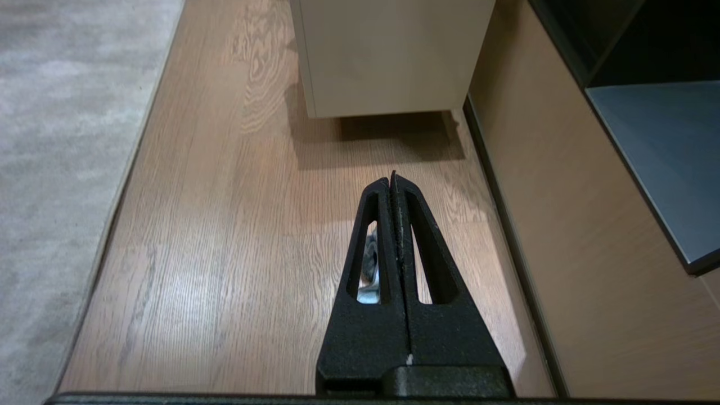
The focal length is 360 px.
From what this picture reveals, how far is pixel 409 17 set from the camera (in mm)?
692

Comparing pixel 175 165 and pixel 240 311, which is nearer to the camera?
pixel 240 311

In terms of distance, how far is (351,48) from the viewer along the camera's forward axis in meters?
0.728

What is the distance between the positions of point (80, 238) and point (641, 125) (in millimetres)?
1065

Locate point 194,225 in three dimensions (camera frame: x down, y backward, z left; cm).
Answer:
(6.0, -83.7, 38.5)

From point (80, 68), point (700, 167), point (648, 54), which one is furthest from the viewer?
point (80, 68)

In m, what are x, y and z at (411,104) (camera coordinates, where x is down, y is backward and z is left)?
(-0.226, -0.870, -0.118)

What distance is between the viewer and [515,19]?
69.3 cm

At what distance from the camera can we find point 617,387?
485mm

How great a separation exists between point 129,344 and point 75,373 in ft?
0.327

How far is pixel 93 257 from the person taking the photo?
2.564 feet

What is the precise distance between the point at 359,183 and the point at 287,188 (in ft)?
0.583

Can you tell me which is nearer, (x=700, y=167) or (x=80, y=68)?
(x=700, y=167)

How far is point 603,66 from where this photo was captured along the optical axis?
49.7 cm

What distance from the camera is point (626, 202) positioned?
44.9cm

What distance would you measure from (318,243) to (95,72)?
926mm

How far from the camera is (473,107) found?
3.126 ft

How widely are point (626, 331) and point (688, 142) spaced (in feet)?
0.822

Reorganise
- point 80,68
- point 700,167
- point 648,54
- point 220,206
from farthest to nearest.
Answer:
point 80,68 → point 220,206 → point 648,54 → point 700,167

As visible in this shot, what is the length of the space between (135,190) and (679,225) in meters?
1.032

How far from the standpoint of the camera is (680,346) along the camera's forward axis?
1.270 feet

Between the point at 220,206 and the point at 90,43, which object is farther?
the point at 90,43

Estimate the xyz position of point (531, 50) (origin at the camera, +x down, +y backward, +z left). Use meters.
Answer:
(-0.264, -0.647, -0.303)
